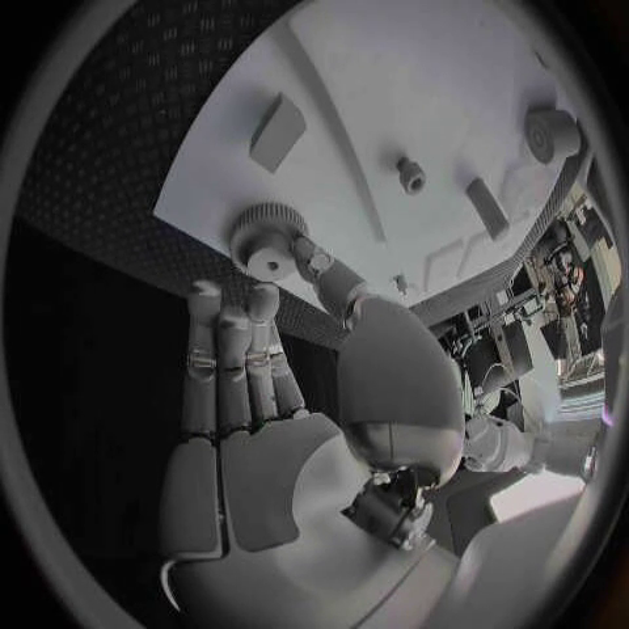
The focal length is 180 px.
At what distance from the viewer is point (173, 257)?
123 millimetres

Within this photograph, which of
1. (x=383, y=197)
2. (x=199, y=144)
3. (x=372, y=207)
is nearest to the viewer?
(x=199, y=144)

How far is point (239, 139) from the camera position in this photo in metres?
0.07

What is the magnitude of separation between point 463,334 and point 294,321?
4.652 feet

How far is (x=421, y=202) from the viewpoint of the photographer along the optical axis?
0.328ft

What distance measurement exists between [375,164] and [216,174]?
8.7 cm

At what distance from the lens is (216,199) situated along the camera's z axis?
9.3 centimetres

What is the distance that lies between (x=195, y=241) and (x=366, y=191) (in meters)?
0.13

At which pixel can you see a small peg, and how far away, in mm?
[410,174], 69 mm

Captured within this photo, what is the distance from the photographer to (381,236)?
5.81 inches

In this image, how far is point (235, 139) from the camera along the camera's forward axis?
0.07 metres

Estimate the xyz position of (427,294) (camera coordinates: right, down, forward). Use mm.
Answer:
(231, -30, 298)

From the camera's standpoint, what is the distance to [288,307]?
246 mm

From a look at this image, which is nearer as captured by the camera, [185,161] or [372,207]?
[185,161]

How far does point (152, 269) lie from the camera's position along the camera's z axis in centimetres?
12.3

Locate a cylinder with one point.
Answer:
[549,133]

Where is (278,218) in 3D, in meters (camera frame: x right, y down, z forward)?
(-0.020, -0.048, 0.103)

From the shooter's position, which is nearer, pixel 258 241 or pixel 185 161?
pixel 185 161
